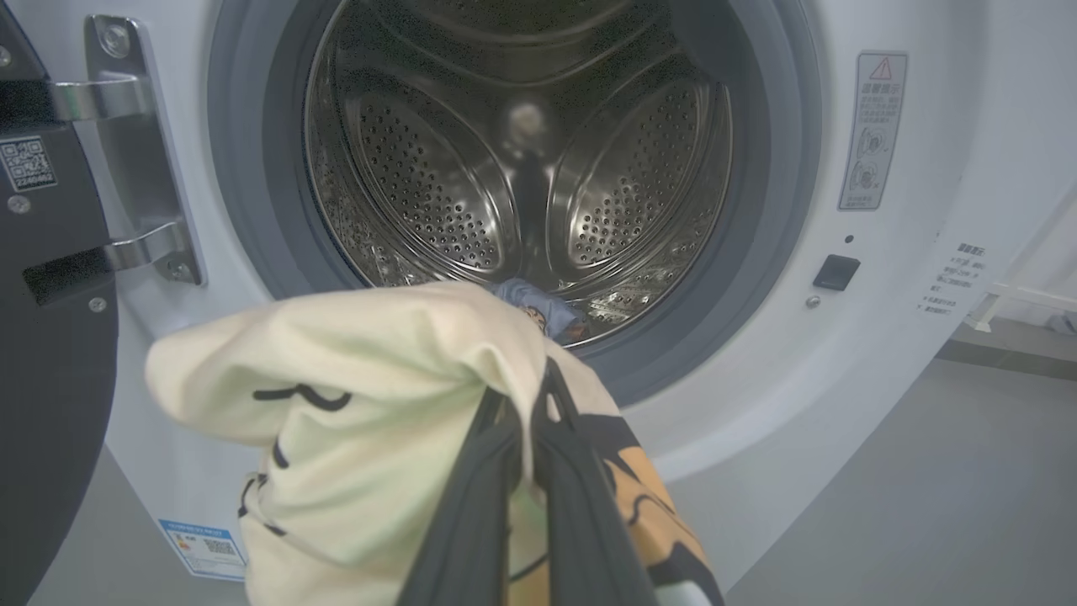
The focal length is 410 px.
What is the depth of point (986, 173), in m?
0.206
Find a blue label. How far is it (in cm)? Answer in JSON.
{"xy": [203, 539], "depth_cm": 37.2}
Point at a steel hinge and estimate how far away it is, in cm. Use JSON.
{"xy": [127, 151], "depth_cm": 19.9}
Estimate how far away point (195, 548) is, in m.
0.382
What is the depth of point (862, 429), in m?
0.304
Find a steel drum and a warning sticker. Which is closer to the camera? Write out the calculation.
Steel drum: pixel (522, 151), depth: about 48.8 cm
Warning sticker: pixel (875, 126), depth: about 20.8 cm
Depths: 20.8 < 48.8
Closer to the camera: warning sticker
